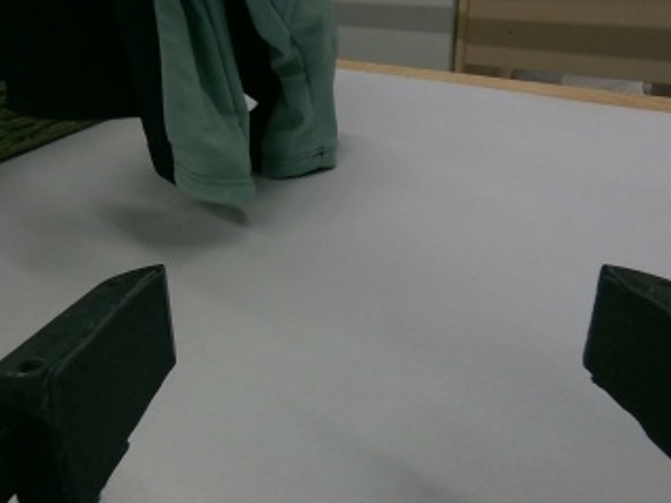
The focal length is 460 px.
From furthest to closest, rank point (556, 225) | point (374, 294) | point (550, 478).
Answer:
point (556, 225), point (374, 294), point (550, 478)

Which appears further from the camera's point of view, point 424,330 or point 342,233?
point 342,233

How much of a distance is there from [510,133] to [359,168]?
0.119m

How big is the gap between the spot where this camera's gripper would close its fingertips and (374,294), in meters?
0.099

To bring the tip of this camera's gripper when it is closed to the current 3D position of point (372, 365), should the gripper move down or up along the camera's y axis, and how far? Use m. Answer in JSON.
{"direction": "down", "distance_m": 0.038}

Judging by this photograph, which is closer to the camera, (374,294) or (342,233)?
(374,294)

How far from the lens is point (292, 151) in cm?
29.5

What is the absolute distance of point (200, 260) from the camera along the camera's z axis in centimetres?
24.1

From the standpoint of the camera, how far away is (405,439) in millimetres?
154

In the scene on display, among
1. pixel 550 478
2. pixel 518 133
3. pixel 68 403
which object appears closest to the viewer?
pixel 68 403

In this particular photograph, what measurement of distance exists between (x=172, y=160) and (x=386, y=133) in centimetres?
17.3

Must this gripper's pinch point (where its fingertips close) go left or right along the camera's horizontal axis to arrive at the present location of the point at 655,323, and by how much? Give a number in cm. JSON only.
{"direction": "right", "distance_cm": 4.5}

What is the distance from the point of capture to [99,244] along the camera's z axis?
0.858ft

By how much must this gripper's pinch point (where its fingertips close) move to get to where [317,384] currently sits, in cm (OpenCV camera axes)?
(-1.6, 4.4, 6.2)

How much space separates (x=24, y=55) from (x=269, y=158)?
5.51 inches

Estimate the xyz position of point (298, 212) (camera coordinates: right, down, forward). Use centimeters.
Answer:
(-2.2, -2.3, 27.1)

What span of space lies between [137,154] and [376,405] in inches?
11.38

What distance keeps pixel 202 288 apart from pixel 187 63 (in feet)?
0.355

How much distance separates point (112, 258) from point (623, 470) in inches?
9.72

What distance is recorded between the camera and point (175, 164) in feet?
0.784

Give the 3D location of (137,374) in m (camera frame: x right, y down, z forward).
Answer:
(-0.034, 0.021, 0.078)

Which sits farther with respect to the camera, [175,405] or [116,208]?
[116,208]

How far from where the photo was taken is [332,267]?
0.228 m

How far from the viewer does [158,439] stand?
16.1 centimetres

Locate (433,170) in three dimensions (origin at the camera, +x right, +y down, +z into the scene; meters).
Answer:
(0.064, -0.053, 0.297)

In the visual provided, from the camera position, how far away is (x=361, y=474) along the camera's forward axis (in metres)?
0.146

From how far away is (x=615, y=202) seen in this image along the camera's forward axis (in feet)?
0.826
